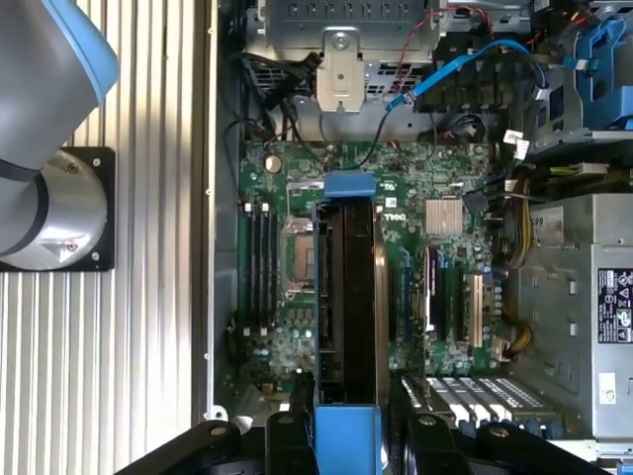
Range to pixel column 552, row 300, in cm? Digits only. 39
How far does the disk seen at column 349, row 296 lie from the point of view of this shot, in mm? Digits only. 120
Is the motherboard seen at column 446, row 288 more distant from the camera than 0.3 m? Yep
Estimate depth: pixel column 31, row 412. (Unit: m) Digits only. 0.49
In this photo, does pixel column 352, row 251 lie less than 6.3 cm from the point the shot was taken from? Nope
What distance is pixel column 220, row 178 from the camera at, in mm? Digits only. 357
